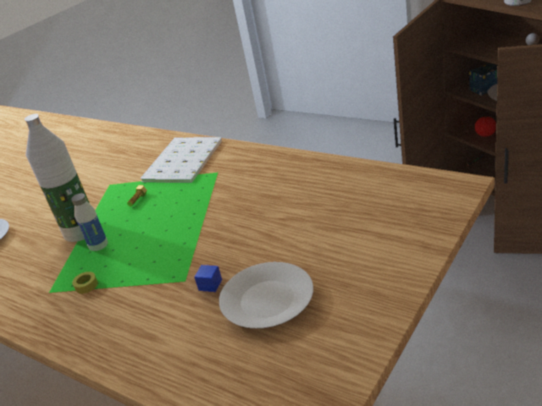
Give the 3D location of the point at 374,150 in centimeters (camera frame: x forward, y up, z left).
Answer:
(283.2, 24.1, -48.0)

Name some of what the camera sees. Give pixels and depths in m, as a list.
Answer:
- bolt [137, 195]: 1.562 m

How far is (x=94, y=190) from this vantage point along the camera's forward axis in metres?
1.66

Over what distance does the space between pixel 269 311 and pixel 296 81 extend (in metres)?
2.24

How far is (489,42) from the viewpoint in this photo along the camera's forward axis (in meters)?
2.22

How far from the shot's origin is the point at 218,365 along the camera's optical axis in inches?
41.66

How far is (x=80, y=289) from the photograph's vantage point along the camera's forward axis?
1.29 metres

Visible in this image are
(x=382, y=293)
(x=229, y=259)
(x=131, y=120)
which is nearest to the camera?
(x=382, y=293)

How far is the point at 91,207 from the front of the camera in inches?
54.23

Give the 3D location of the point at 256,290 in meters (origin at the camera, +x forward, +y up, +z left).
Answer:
(1.197, -0.171, 0.029)

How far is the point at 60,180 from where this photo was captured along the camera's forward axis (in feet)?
4.52

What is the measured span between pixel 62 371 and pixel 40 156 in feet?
1.56

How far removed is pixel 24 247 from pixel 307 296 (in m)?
0.76

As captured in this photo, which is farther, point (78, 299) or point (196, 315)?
point (78, 299)

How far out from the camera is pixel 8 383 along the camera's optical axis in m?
2.02

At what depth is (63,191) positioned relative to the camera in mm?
1392

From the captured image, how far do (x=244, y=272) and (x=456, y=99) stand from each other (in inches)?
60.11

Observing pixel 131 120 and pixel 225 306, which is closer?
pixel 225 306
